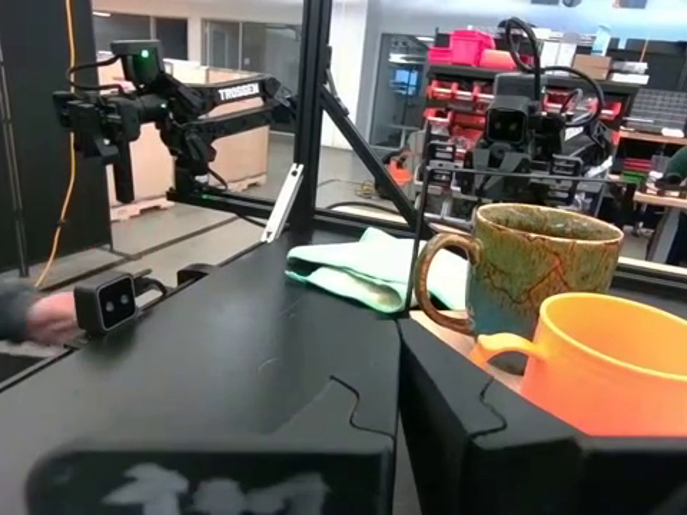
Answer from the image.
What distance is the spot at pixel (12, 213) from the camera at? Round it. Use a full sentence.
The estimated depth of the spot at pixel (12, 213) from the camera is 247 centimeters.
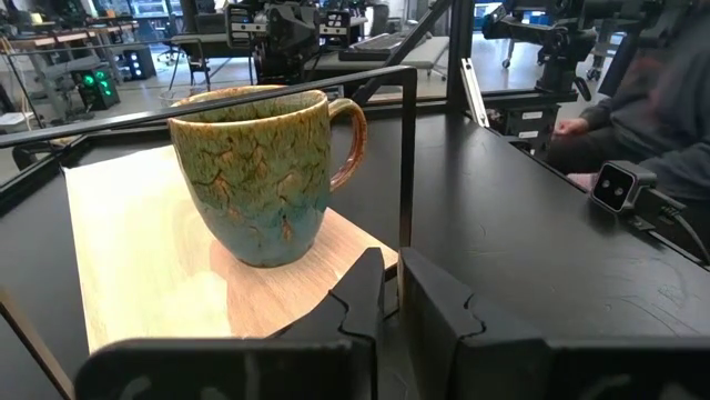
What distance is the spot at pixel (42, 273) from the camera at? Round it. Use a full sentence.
The estimated depth of the spot at pixel (42, 273) from the camera is 36 centimeters.
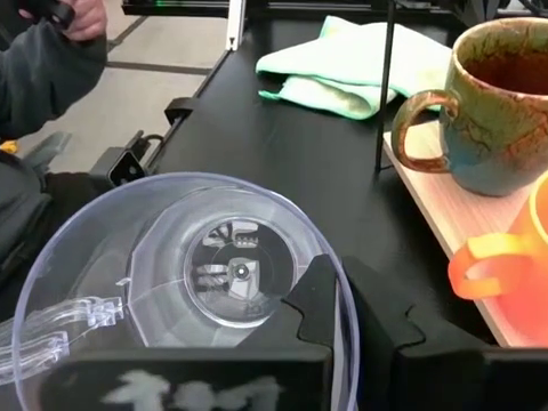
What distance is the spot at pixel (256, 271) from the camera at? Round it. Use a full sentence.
The estimated depth of the spot at pixel (256, 271) from the camera is 15 centimeters.
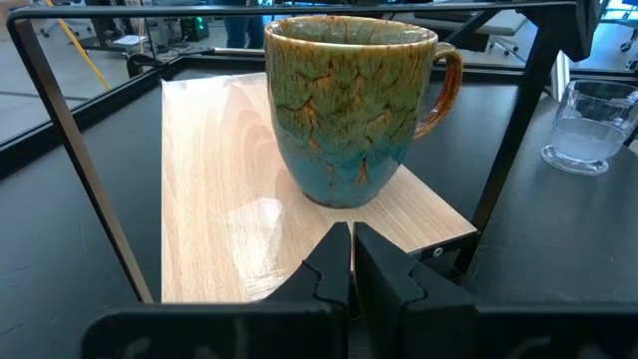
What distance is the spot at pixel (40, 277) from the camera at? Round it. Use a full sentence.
The estimated depth of the spot at pixel (40, 277) from the camera is 24 centimeters.
